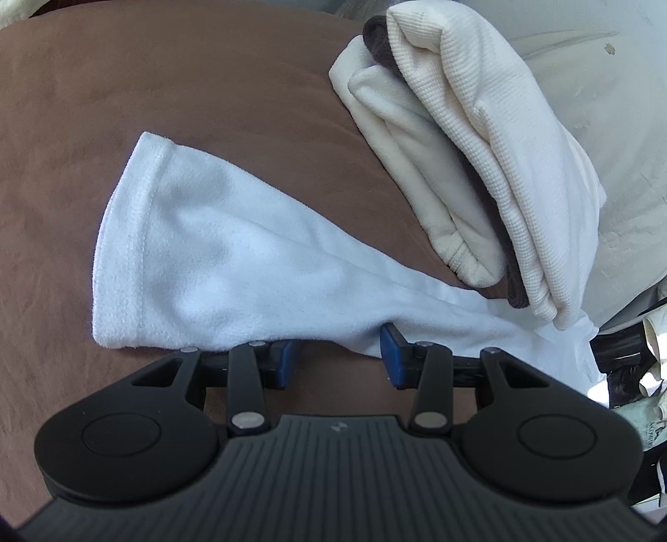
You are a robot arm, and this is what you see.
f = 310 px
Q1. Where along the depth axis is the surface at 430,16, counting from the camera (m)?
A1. 0.131 meters.

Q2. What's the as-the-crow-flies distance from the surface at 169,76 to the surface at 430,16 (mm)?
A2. 165 millimeters.

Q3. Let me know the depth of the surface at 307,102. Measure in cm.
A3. 22.8 centimeters.

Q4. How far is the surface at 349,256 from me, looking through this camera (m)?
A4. 0.188 meters.

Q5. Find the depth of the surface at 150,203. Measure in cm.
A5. 11.9 centimeters.

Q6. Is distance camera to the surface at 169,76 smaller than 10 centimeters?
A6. No.

